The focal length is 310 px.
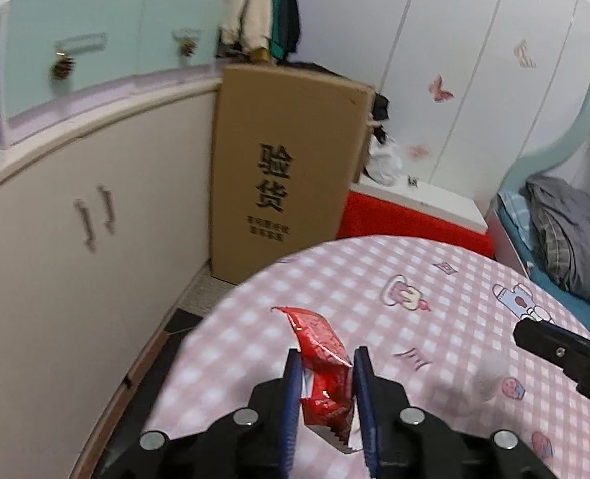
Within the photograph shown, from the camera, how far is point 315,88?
776 millimetres

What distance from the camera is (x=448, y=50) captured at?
1.136m

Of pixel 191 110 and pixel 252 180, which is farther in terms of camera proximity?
pixel 252 180

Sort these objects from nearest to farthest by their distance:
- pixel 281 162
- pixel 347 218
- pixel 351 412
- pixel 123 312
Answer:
pixel 351 412 → pixel 123 312 → pixel 281 162 → pixel 347 218

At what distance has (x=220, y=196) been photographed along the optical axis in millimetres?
1055

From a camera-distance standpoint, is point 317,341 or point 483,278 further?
point 483,278

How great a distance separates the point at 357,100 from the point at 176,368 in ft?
2.562

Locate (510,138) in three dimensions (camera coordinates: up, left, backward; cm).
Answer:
(56.3, -107.2, -123.7)

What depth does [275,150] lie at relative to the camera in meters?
0.911

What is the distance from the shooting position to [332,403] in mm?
102

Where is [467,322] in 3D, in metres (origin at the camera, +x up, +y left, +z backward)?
(-0.084, -0.180, -0.278)

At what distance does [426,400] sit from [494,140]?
1.546 m

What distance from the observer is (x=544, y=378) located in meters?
0.222

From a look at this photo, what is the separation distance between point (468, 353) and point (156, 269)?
0.861 meters

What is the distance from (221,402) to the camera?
185 mm

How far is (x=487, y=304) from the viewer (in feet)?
1.009

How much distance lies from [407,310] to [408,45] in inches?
55.56

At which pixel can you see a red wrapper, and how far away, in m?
(324,375), 0.108 m
